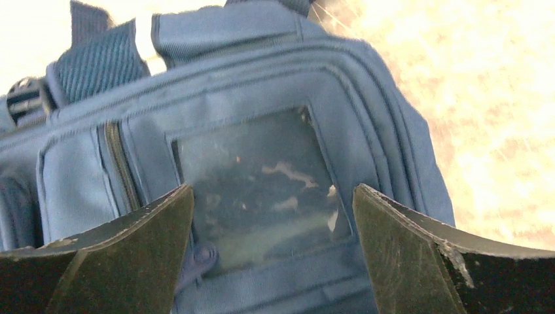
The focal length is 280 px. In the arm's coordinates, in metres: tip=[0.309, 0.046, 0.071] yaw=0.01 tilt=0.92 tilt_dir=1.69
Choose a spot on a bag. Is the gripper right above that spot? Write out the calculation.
Bag: at (214, 98)
Spot straight below the gripper: (276, 188)
Offset right in the picture: about -0.034 m
Offset up in the picture: about 0.050 m
Picture right, in the arm's axes = (cos(yaw), sin(yaw)) = (cos(0.01), sin(0.01)) = (1.000, 0.010)
Picture up, in the arm's axes = (-sin(yaw), cos(yaw)) = (-0.010, 1.000)
Move = offset right * picture right + offset up * picture up = -0.034 * (1.000, 0.010) + 0.050 * (-0.010, 1.000) = (-0.035, 0.050) m
Target = tip + move = (0.309, 0.046) + (-0.035, 0.050) = (0.274, 0.096) m
Distance to move = sqrt((-0.035)^2 + 0.050^2) = 0.061 m
Lined up (within 0.02 m)? 0.061 >= 0.02, so no
